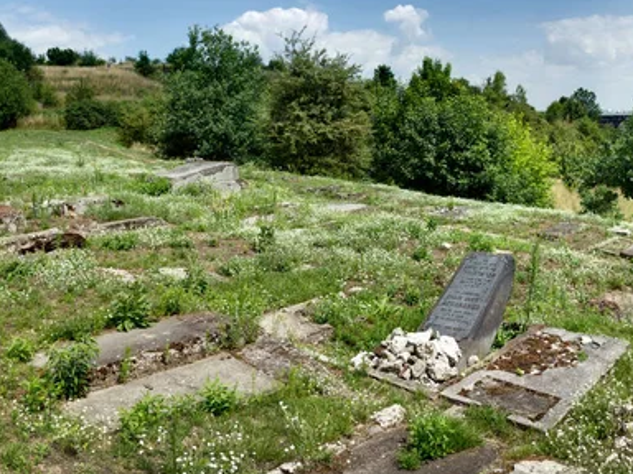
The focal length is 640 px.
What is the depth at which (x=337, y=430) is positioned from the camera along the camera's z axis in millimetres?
5607

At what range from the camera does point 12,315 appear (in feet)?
26.0

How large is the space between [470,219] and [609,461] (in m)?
11.5

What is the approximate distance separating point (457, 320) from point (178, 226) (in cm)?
787

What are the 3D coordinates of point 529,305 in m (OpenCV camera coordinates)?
(2.94, 0.95, 9.22)

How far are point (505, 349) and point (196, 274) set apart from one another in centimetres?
457

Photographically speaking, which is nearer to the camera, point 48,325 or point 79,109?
point 48,325

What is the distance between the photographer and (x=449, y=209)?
695 inches

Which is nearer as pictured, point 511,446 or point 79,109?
point 511,446

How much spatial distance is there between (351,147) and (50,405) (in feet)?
84.4

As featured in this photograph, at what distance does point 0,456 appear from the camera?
4729 mm

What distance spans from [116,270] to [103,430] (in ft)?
17.7

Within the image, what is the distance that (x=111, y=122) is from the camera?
5212 cm

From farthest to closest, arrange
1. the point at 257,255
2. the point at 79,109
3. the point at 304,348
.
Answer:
1. the point at 79,109
2. the point at 257,255
3. the point at 304,348

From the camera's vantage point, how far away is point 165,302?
333 inches

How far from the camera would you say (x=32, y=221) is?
13.6 m

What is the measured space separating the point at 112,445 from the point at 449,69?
41692 mm

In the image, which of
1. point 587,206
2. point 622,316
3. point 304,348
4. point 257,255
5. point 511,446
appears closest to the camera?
point 511,446

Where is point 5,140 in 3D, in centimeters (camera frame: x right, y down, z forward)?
(-1771, -551, 3487)

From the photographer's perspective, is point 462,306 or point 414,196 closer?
point 462,306

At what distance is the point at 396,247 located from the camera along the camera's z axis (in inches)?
503

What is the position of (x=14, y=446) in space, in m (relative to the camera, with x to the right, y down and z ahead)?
(-2.36, 1.64, 4.82)

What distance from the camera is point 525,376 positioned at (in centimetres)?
671
